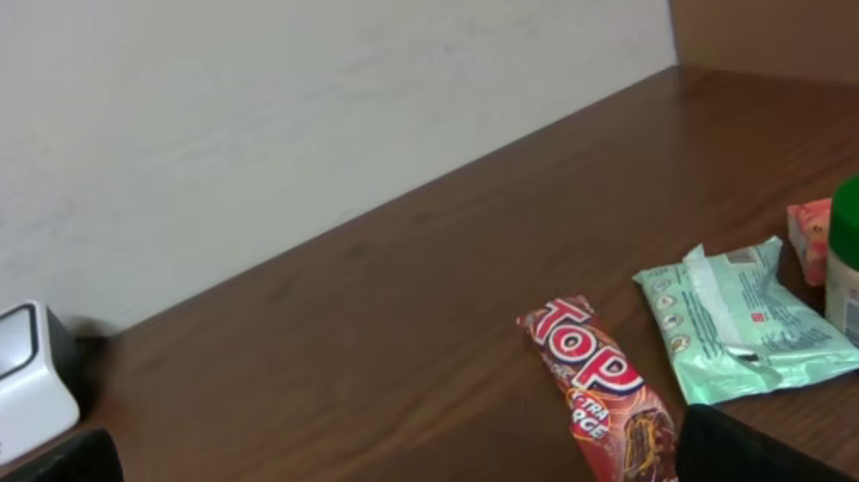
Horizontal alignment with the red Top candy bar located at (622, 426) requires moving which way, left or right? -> Right.
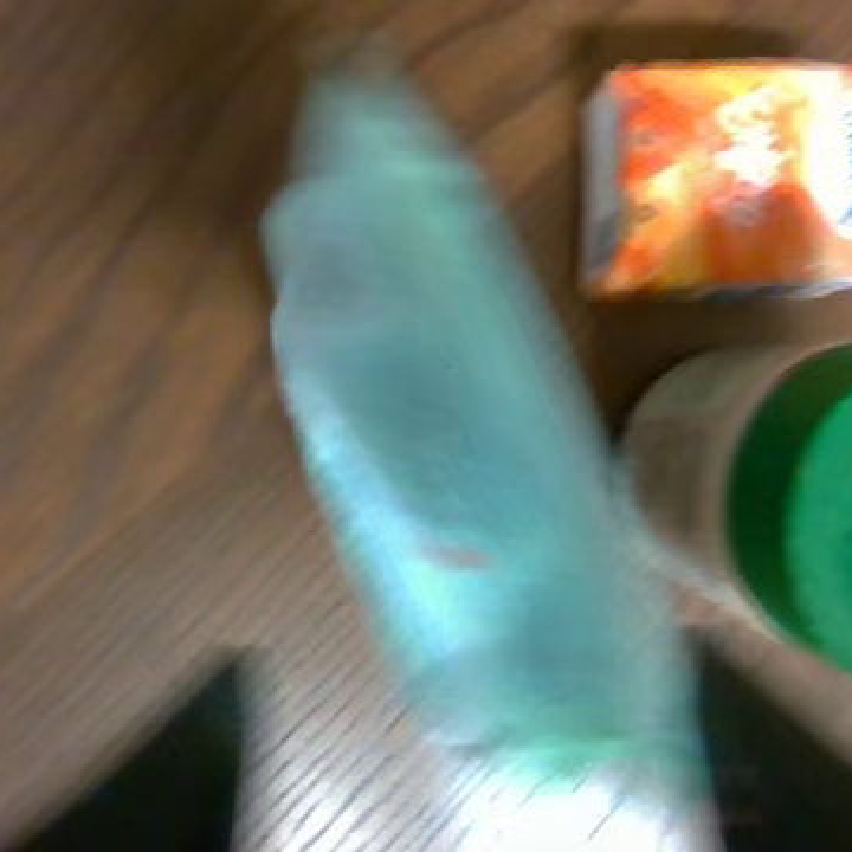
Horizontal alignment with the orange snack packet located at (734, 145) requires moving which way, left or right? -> Right.
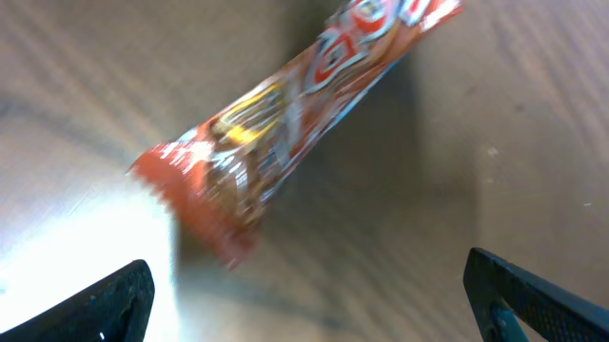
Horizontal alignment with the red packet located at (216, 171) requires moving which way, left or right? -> Left.
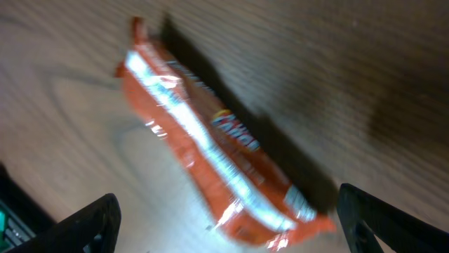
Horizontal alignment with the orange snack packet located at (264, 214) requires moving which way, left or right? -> Right.
